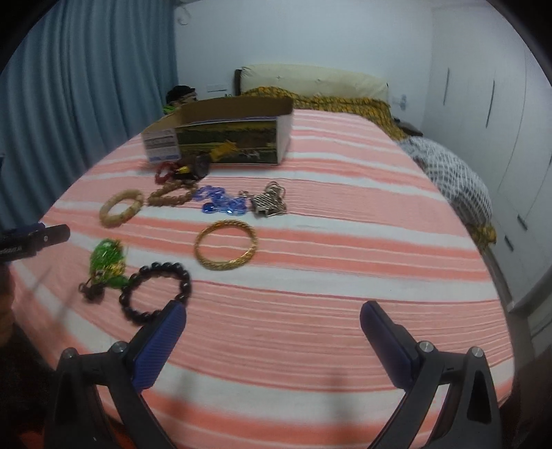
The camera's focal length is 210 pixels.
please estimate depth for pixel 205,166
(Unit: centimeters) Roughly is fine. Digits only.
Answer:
33
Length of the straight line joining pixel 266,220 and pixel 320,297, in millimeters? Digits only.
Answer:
114
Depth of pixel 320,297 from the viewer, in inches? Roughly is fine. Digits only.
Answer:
7
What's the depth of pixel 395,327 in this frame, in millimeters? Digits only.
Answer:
80
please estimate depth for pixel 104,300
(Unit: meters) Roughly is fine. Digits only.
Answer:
0.17
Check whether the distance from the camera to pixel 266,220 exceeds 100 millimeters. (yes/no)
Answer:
yes
